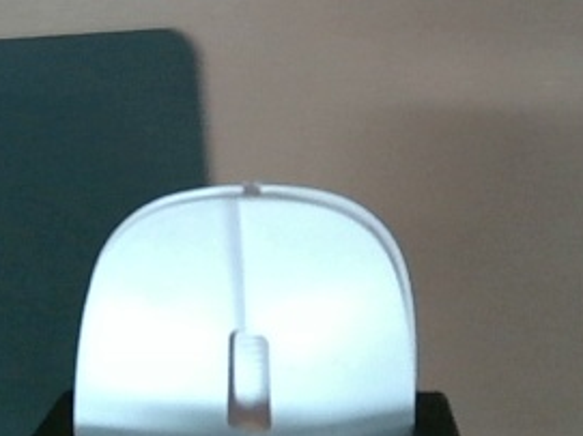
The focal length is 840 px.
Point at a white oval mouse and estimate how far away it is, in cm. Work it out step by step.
Position in the image: (246, 394)
Edge pixels: (76, 417), (411, 417)
Size in the image = 411 - 76 = 335 px
Real size ≈ 5.5 cm
Depth = focal length × real size / size in the image = 840 × 5.5 / 335 = 13.8 cm
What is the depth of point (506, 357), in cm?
29.2
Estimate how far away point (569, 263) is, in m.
0.284
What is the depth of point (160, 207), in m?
0.137
